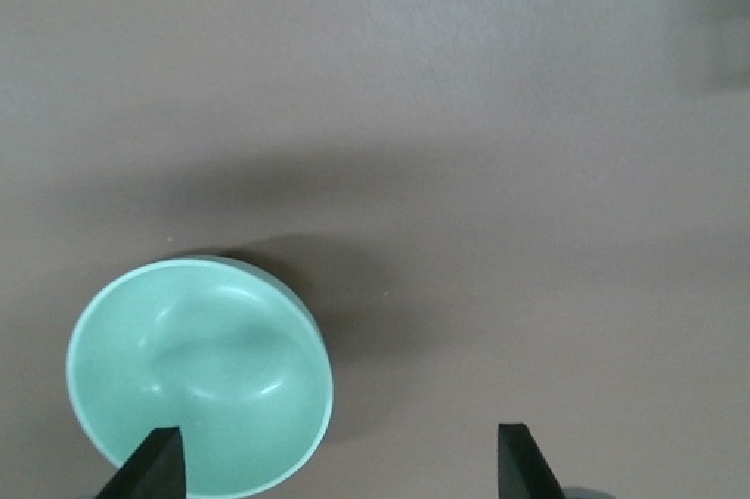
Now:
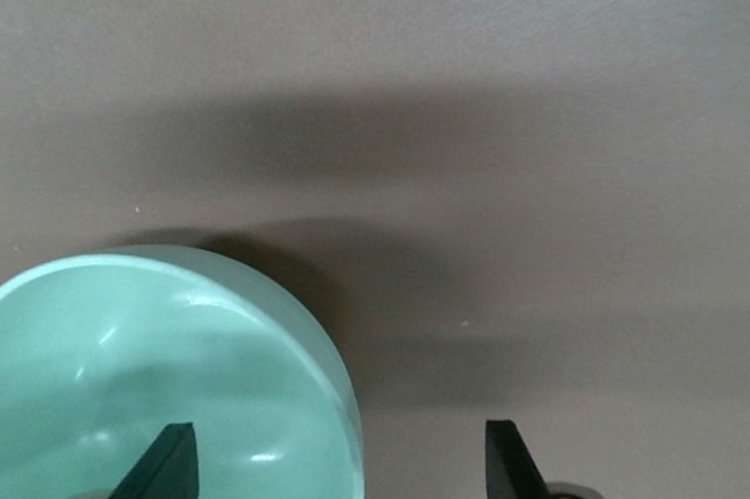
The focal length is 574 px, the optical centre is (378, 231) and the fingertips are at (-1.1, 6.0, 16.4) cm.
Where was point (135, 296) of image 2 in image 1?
[176, 292]
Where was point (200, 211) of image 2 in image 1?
[212, 236]
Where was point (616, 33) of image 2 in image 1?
[454, 115]
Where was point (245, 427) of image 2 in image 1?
[248, 374]
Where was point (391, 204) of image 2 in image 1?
[335, 223]
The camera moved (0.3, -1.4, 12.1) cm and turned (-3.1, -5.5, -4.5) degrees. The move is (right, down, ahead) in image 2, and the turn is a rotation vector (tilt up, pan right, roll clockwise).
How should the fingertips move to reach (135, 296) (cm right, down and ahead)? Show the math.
Match in image 1: (176, 292)
Lens distortion: small
Corrected for the turn = (176, 292) rotated by (3.1, 5.5, 4.5) degrees = (234, 246)
Parallax in x = 234 − 135 = 99 px
Pixels from centre = 234 − 378 = -144 px
Depth = (focal length × move right − pixels from centre × move ahead) / parallax = (574 × 0.3 − (-144) × 12.1) / 99 = (172.2 − (-1742.4)) / 99 = 1914.6 / 99 = 19.3 cm
Right of the camera = (x − centre x) × depth / focal length = (135 − 378) × 19.3 / 574 = -8.2 cm
Down from the camera = (y − centre y) × depth / focal length = (296 − 231) × 19.3 / 574 = 2.2 cm
Offset = (right, down, depth) − fingertips = (-8.2, 2.2, 19.3) − (-1.1, 6.0, 16.4) = (-7.1, -3.8, 2.9) cm
Between the fingers? no
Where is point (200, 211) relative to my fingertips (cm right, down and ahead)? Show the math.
Match in image 1: (212, 236)
Lens distortion: small
Corrected for the turn = (212, 236) rotated by (3.1, 5.5, 4.5) degrees = (271, 195)
Parallax in x = 271 − 200 = 71 px
Pixels from centre = 271 − 378 = -107 px
Depth = (focal length × move right − pixels from centre × move ahead) / parallax = (574 × 0.3 − (-107) × 12.1) / 71 = (172.2 − (-1294.7)) / 71 = 1466.9 / 71 = 20.7 cm
Right of the camera = (x − centre x) × depth / focal length = (200 − 378) × 20.7 / 574 = -6.4 cm
Down from the camera = (y − centre y) × depth / focal length = (211 − 231) × 20.7 / 574 = -0.7 cm
Offset = (right, down, depth) − fingertips = (-6.4, -0.7, 20.7) − (-1.1, 6.0, 16.4) = (-5.3, -6.7, 4.3) cm
Between the fingers? no
